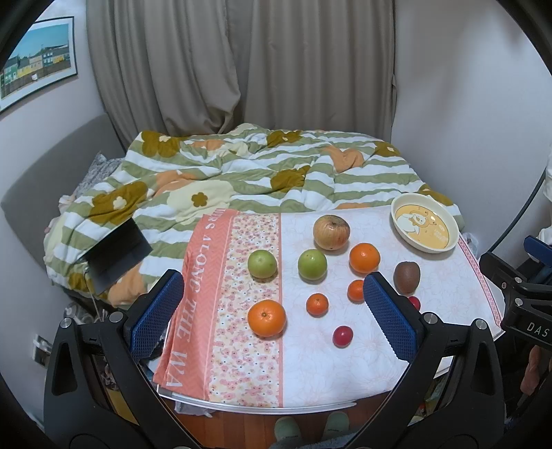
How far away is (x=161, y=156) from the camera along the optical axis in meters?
0.988

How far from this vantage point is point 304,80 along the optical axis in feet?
4.111

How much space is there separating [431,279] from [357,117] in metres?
1.453

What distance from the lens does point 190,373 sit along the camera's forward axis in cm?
23.4

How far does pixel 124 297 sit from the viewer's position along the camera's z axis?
21.91 inches

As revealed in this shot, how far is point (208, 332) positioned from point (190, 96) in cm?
136.9

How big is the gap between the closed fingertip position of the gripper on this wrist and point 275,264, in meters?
0.241

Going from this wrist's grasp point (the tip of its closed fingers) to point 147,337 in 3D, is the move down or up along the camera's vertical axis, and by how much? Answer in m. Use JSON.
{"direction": "down", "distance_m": 0.017}

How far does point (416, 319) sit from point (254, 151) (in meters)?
1.174

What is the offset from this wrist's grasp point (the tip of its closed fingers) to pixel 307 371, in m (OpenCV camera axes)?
(0.048, 0.200, 0.114)

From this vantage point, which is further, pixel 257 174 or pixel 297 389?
pixel 257 174

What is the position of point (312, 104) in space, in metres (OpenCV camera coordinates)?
(0.268, -0.760, 1.361)

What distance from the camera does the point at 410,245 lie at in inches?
15.96

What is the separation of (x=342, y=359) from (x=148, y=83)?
1.690 metres

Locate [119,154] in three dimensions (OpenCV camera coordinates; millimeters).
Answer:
(-1200, -442, 1274)

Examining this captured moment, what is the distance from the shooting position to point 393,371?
22.0cm

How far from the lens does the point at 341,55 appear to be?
1099mm

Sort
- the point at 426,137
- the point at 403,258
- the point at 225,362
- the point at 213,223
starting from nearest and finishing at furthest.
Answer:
the point at 225,362
the point at 403,258
the point at 213,223
the point at 426,137

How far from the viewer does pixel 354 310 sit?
314 mm

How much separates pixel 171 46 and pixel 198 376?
5.082ft

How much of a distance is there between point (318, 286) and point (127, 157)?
3.763ft

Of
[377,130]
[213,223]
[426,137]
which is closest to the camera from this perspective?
[213,223]

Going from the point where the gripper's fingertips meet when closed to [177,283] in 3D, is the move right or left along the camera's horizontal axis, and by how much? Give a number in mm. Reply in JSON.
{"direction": "left", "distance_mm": 50}

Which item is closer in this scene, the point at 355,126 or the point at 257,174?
the point at 257,174

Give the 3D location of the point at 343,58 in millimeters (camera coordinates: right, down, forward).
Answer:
(463, -1037, 1109)

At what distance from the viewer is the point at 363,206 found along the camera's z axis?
2.371ft
